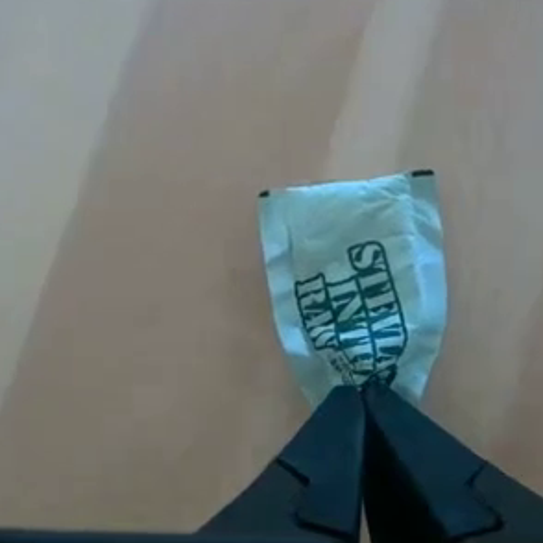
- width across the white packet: 2.9 centimeters
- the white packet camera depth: 10.2 centimeters
